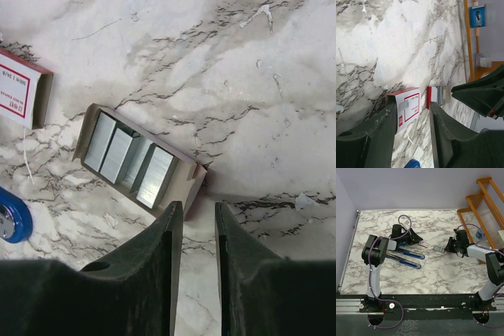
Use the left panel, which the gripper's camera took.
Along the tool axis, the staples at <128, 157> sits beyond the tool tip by 4 cm.
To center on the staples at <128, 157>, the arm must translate left.
